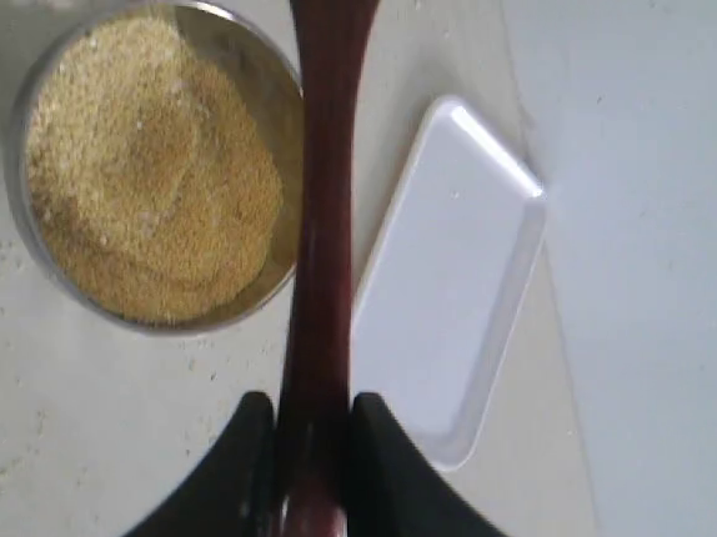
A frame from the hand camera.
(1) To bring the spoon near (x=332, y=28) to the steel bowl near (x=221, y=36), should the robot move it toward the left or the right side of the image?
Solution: Left.
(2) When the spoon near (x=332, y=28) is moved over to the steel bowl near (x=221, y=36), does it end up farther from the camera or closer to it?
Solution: Farther.
